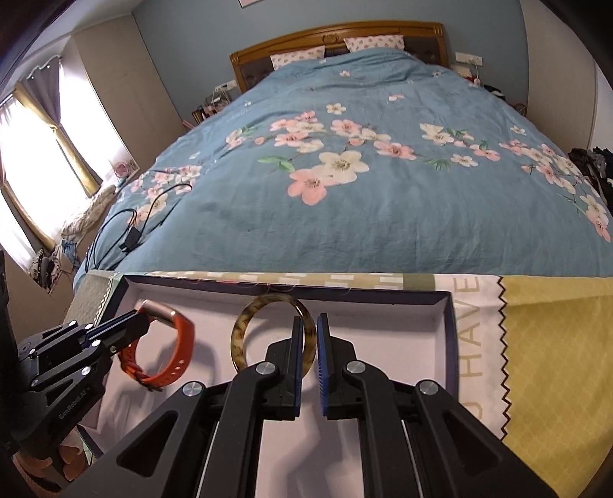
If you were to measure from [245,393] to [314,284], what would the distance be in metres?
0.087

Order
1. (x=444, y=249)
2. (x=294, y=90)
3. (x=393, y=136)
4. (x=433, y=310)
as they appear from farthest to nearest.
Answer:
(x=294, y=90), (x=393, y=136), (x=444, y=249), (x=433, y=310)

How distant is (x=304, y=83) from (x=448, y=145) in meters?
0.889

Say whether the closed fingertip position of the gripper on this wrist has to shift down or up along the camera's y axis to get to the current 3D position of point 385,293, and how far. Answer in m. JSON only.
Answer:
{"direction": "up", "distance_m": 0.021}

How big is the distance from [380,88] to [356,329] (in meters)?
1.074

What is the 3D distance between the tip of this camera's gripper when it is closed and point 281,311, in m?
0.041

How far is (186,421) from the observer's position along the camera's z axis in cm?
5.0

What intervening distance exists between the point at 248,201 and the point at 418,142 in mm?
399

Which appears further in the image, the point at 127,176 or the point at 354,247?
the point at 127,176

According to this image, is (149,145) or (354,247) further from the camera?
(149,145)

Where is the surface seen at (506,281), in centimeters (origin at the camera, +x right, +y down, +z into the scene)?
(13.9, 1.1, 12.0)

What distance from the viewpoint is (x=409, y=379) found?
0.385 feet

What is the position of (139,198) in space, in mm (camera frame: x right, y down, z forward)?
(-626, -248, 686)

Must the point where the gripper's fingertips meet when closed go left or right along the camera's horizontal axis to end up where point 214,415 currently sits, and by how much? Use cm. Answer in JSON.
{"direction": "left", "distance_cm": 3.2}

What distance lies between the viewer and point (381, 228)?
29.6 centimetres

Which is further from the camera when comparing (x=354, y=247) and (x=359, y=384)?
(x=354, y=247)

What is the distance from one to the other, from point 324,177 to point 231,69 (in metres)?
2.221

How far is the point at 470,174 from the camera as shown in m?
0.323

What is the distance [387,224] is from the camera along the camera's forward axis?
294 mm

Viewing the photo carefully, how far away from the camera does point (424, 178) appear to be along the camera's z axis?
1.069 ft

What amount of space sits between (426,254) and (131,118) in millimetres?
2642

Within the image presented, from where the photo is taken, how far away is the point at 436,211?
27.9 centimetres

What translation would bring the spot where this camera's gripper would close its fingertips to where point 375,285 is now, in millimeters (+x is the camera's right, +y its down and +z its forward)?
(38, -25, 4)

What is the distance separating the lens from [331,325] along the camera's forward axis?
0.493 feet

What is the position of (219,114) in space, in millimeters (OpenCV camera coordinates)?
(-507, -867, 1079)

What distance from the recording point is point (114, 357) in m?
0.176

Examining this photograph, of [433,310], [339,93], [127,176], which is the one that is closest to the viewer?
[433,310]
